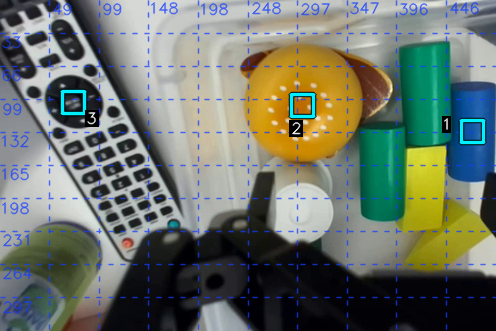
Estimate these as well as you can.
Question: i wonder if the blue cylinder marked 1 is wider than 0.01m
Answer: yes

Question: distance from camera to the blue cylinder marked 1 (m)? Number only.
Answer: 0.238

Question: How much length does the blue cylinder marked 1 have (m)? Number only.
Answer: 0.064

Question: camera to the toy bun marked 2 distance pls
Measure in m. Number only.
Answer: 0.210

